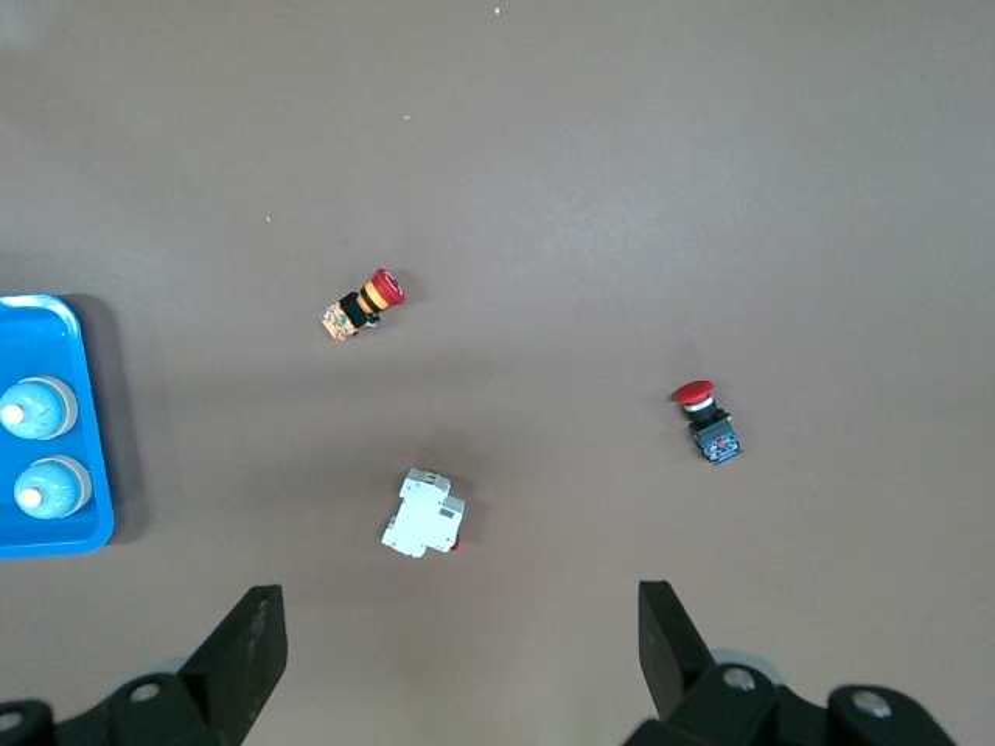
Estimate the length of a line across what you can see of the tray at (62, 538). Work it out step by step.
Actual size ≈ 26.2 cm
Edges: (58, 297), (58, 554)
Apparent size = 554 - 297 = 257 px
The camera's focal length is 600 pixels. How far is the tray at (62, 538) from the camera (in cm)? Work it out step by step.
Distance from the camera = focal length * actual size / apparent size = 600 * 26.2 / 257 = 61.2 cm
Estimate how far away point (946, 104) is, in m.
0.557
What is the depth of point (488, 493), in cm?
62.5
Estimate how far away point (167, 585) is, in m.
0.648
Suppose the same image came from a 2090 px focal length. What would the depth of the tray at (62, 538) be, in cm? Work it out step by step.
Distance from the camera = focal length * actual size / apparent size = 2090 * 26.2 / 257 = 213.1 cm
